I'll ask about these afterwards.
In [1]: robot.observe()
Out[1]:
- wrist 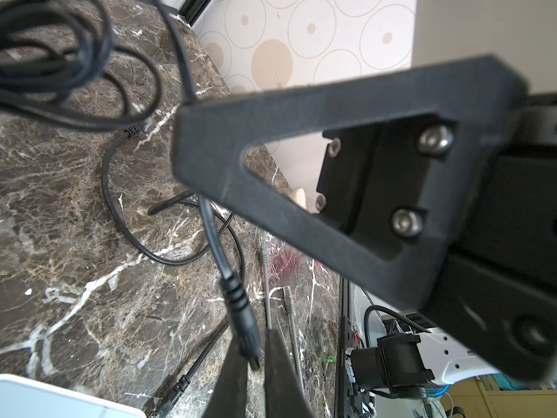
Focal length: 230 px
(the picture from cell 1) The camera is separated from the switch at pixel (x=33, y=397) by 12.1 cm.
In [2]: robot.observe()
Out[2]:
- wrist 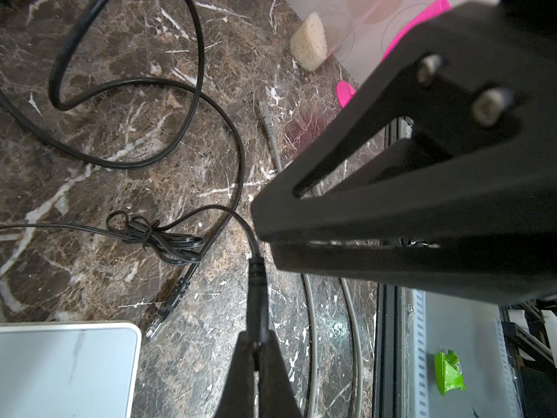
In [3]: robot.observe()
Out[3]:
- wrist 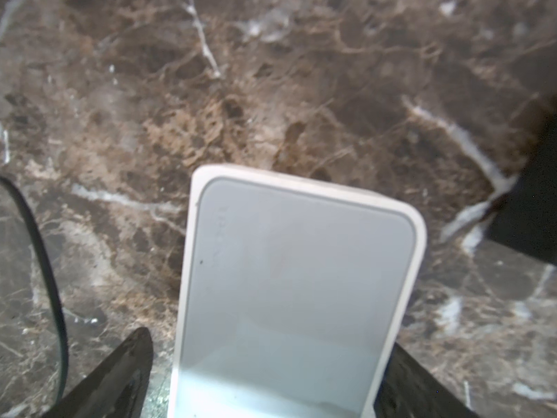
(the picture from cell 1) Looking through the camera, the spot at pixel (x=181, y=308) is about 24.0 cm away.
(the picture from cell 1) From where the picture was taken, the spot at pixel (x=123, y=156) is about 24.9 cm away.
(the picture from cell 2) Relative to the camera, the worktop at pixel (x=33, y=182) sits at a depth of 15.0 cm.
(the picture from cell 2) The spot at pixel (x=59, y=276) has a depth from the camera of 14.8 cm.
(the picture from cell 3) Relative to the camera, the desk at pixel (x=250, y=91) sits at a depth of 8.3 cm.
